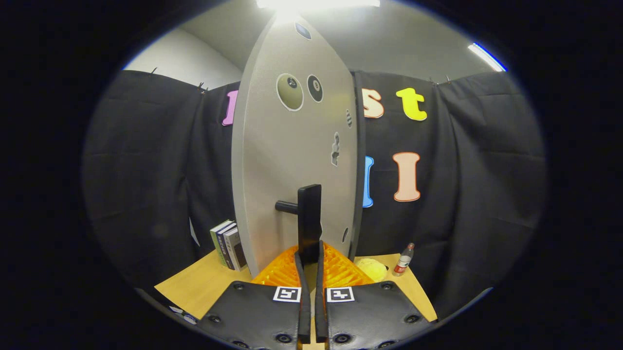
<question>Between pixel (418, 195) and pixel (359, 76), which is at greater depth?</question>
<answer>Pixel (418, 195), I'd say.</answer>
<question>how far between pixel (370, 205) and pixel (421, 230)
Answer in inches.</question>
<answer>Roughly 15.3 inches.</answer>
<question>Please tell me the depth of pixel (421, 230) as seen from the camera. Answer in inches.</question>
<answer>The camera is 29.7 inches from pixel (421, 230).</answer>
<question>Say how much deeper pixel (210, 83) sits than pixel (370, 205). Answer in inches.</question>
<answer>9.9 inches farther.</answer>
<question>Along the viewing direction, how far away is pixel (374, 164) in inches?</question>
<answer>30.5 inches.</answer>
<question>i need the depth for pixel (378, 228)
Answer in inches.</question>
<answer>The camera is 32.0 inches from pixel (378, 228).</answer>
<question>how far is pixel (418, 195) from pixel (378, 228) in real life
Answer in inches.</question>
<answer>~12.2 inches</answer>
